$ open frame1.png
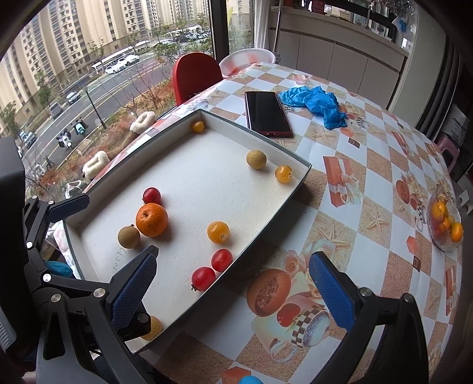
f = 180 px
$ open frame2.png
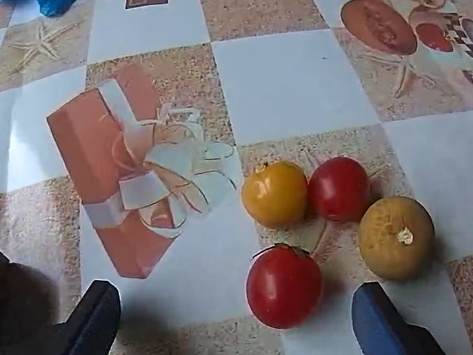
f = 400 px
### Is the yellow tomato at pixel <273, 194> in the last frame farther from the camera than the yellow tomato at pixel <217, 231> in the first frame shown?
Nope.

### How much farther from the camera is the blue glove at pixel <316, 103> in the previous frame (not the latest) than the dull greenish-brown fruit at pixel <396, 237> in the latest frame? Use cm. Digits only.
19.6

